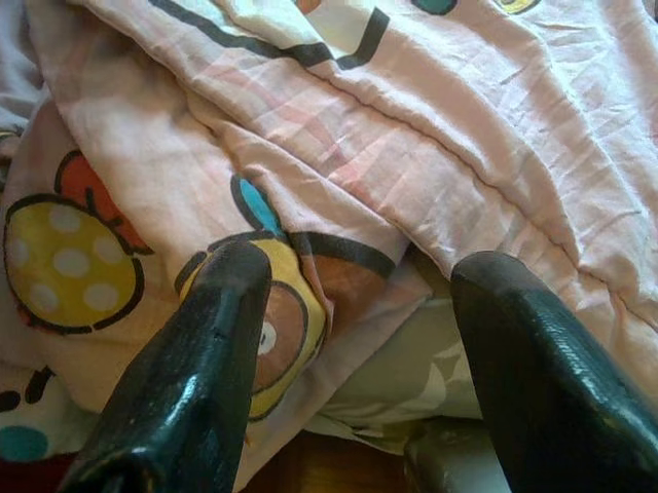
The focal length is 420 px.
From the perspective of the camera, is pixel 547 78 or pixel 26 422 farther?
pixel 547 78

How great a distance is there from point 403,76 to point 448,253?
98 mm

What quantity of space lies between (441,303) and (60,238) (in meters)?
0.197

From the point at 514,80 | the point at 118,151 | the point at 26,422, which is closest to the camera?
the point at 118,151

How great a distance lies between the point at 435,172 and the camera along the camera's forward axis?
204 millimetres

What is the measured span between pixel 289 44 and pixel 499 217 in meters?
0.138

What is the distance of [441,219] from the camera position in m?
0.202

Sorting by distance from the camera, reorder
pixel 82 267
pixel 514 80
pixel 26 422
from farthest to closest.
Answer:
pixel 514 80
pixel 26 422
pixel 82 267

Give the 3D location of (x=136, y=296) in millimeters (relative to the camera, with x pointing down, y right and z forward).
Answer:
(23, -92, 194)

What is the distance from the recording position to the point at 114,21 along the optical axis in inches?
6.78

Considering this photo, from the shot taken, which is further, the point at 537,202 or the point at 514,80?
the point at 514,80

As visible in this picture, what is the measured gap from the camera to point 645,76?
272mm

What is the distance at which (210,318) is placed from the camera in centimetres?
6.6

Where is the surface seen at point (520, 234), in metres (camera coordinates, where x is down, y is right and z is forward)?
(-0.007, 0.100, 0.217)

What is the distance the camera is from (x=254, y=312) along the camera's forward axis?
0.275ft

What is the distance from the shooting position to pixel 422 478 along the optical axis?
260 mm

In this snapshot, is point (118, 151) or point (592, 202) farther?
point (592, 202)

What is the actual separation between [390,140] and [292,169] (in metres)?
0.053

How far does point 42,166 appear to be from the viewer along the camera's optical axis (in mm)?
190

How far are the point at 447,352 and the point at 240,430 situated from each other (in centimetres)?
19.2

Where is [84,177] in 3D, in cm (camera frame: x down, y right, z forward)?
(-3.1, -10.9, 18.1)

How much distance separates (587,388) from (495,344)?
0.024m

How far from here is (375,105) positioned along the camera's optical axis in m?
0.207
